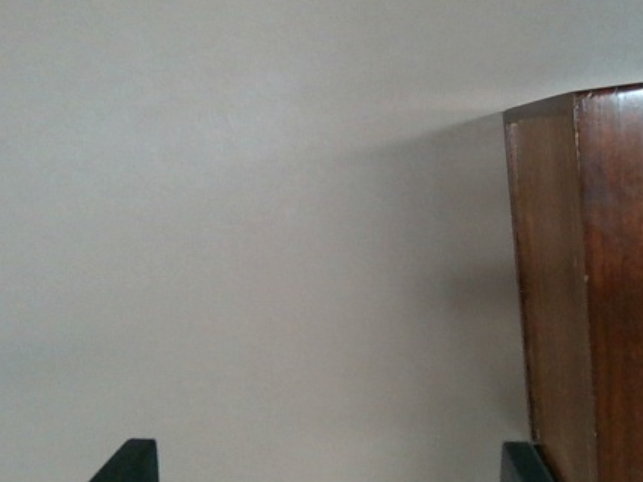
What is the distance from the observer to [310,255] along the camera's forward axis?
0.587 metres

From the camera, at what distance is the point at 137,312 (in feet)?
2.027

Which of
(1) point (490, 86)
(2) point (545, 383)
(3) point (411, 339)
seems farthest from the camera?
(3) point (411, 339)

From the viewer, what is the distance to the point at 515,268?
56.5 centimetres

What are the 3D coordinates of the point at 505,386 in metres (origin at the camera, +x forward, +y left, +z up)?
(0.585, -0.189, -0.150)

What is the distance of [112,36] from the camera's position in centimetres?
57.5

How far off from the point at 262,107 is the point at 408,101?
14.0 cm

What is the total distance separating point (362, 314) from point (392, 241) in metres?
0.080

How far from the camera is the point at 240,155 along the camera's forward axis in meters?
0.580

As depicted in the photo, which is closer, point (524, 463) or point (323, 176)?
point (524, 463)

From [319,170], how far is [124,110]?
0.655 ft

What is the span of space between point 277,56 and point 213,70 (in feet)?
0.209

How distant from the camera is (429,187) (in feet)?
1.845

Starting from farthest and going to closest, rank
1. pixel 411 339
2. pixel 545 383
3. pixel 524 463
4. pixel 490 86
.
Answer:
1. pixel 411 339
2. pixel 490 86
3. pixel 545 383
4. pixel 524 463

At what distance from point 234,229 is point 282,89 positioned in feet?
0.475

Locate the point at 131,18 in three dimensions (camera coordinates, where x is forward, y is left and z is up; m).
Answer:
(0.570, 0.179, 0.211)

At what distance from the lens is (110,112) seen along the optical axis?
0.587 metres

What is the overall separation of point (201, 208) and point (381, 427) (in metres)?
0.292

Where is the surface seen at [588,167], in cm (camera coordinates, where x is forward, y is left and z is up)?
(34.1, -16.1, 4.4)

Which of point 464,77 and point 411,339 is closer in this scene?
point 464,77

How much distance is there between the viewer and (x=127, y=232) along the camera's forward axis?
605 millimetres

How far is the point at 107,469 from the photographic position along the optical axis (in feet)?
0.448

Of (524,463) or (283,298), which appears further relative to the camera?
(283,298)
